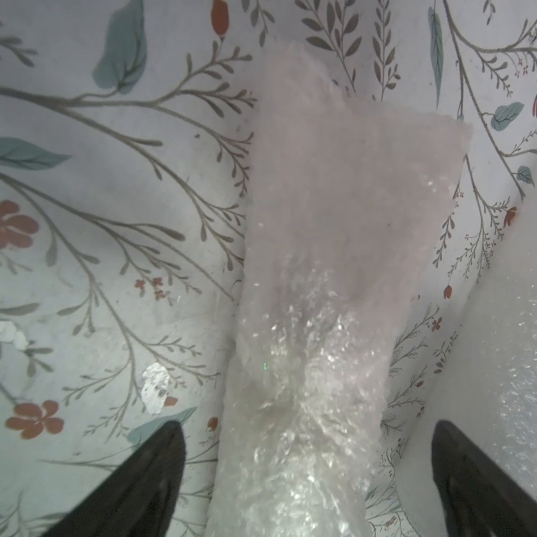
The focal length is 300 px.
Question: How far must I push the gripper forward so the fingertips line up with the bubble wrap near (531, 385)?
Answer: Around 0.086 m.

Question: Does the bubble wrap near (531, 385) lie on the left-hand or right-hand side of the gripper?
Answer: Right.

